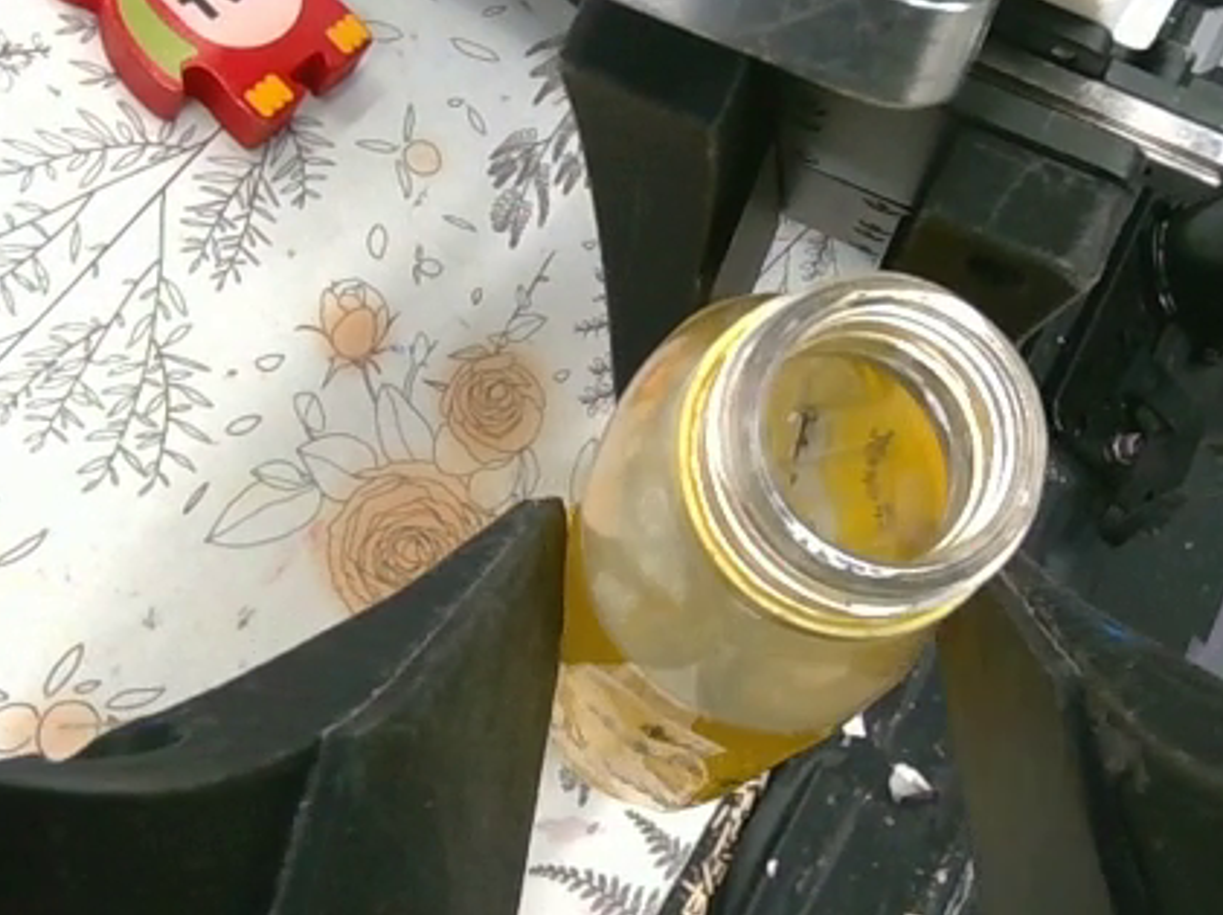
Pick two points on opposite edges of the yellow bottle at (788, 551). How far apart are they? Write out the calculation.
Real size ≈ 4.0 cm
Edge pixels: (620, 405), (913, 661)
Size in pixels = √((913 - 620)² + (661 - 405)²) = 389 px
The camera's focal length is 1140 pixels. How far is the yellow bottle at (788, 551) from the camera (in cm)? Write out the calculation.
Distance = focal length · real size / size in pixels = 1140 · 4.0 / 389 = 11.7 cm
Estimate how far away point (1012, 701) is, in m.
0.097
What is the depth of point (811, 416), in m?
0.112
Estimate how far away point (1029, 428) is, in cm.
10.4
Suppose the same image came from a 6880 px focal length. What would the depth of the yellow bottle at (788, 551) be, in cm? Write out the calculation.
Distance = focal length · real size / size in pixels = 6880 · 4.0 / 389 = 70.7 cm
